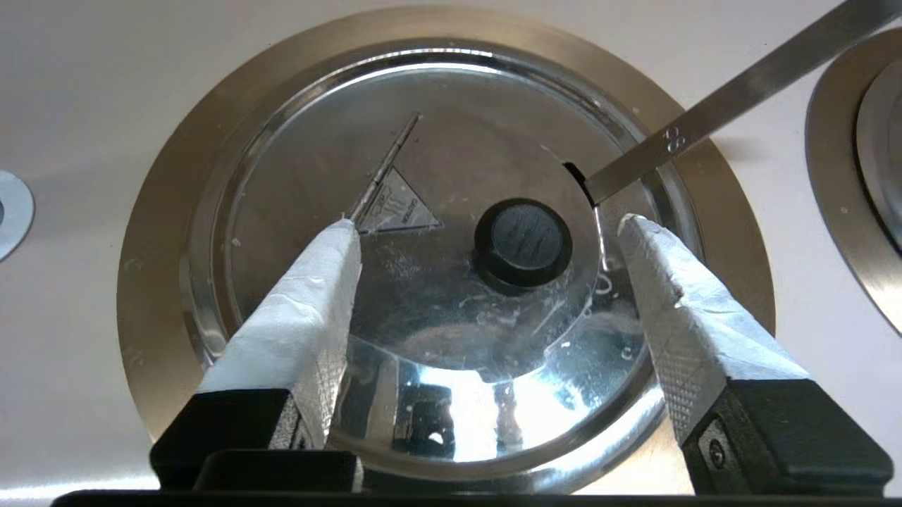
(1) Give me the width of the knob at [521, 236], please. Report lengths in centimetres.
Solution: 4.3 centimetres.
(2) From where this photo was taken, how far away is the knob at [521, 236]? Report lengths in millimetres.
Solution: 197 millimetres.
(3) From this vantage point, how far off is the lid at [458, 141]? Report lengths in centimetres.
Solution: 24.1 centimetres.
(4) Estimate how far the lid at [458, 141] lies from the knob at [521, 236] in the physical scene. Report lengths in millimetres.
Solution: 73 millimetres.
